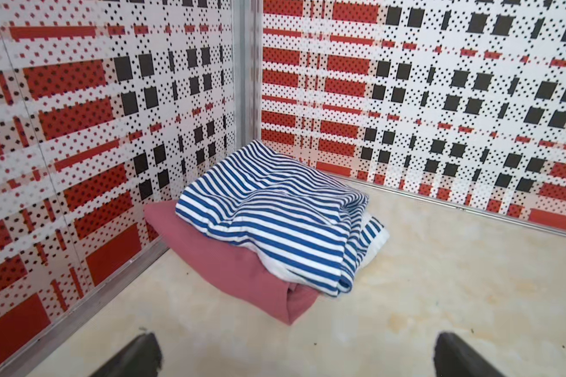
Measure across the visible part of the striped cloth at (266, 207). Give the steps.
Real size ≈ 20.1 cm
Edge pixels: (204, 174), (369, 261)
Apparent size = sqrt((369 - 204)^2 + (261 - 174)^2) = 187 px
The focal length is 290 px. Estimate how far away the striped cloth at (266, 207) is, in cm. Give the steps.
Depth = focal length * real size / apparent size = 290 * 20.1 / 187 = 31.2 cm
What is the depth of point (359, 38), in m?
0.444
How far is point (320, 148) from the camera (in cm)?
54.4
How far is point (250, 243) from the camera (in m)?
0.272
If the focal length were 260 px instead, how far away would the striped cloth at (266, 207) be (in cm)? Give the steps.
Depth = focal length * real size / apparent size = 260 * 20.1 / 187 = 27.9 cm
